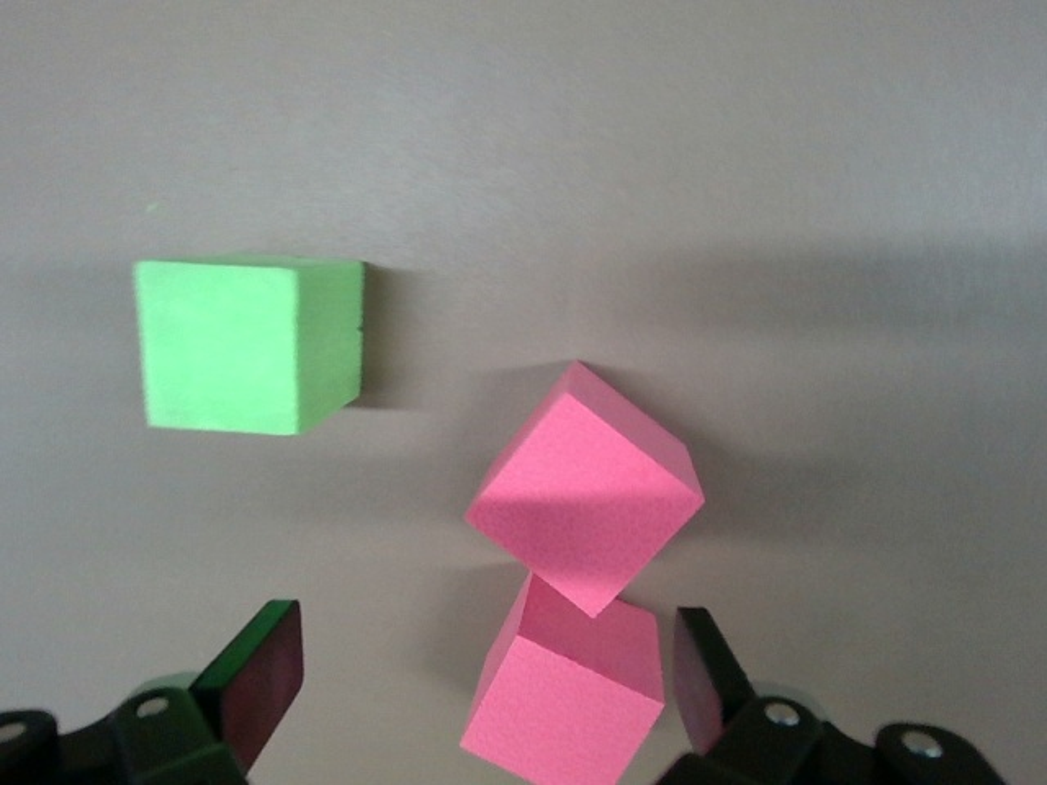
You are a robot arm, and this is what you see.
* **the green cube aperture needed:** 8.2 centimetres
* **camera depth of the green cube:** 21.8 centimetres
